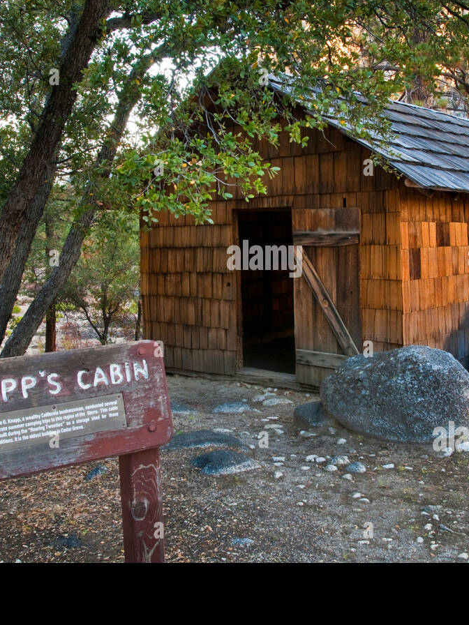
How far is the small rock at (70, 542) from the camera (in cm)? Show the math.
Opposite edges: (52, 542), (84, 542)
True span: about 22.4 cm
Apparent span = 84 - 52 = 32 px
Focal length: about 590 px
Distance = focal length * true span / apparent span = 590 * 22.4 / 32 = 413.0 cm
